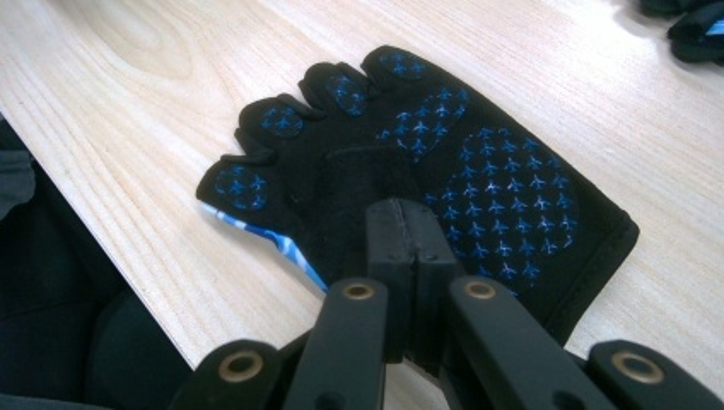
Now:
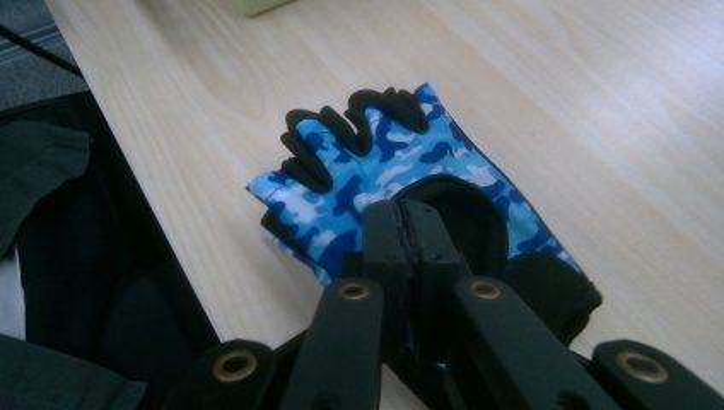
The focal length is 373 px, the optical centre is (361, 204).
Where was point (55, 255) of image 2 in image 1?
[18, 291]
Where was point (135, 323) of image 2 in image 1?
[122, 346]
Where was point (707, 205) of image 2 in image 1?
out of view
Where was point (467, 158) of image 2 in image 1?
moved
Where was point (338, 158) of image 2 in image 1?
moved
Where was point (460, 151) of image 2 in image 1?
moved
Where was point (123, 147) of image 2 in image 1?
[29, 146]
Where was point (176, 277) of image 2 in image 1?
hidden
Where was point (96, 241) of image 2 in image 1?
[64, 267]
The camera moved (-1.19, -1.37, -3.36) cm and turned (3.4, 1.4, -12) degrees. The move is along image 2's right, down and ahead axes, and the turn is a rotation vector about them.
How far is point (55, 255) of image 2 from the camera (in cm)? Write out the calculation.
Same point in image 1: (18, 291)
Lens distortion: small
Corrected for the turn = (18, 291) rotated by (-3.4, -1.4, 12) degrees = (-16, 240)
Disparity in x = -16 - 55 = -71 px
Pixels from centre = -16 - 361 = -377 px
Depth = (focal length · move right - pixels from centre · move ahead) / disparity = (373 · (-1.19) - (-377) · (-3.36)) / (-71) = (-443.87 - 1266.72) / (-71) = -1710.59 / (-71) = 24.1 cm
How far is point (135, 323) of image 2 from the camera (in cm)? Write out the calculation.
Same point in image 1: (122, 346)
Lens distortion: small
Corrected for the turn = (122, 346) rotated by (-3.4, -1.4, 12) degrees = (76, 318)
Disparity in x = 76 - 135 = -59 px
Pixels from centre = 76 - 361 = -285 px
Depth = (focal length · move right - pixels from centre · move ahead) / disparity = (373 · (-1.19) - (-285) · (-3.36)) / (-59) = (-443.87 - 957.6) / (-59) = -1401.47 / (-59) = 23.8 cm
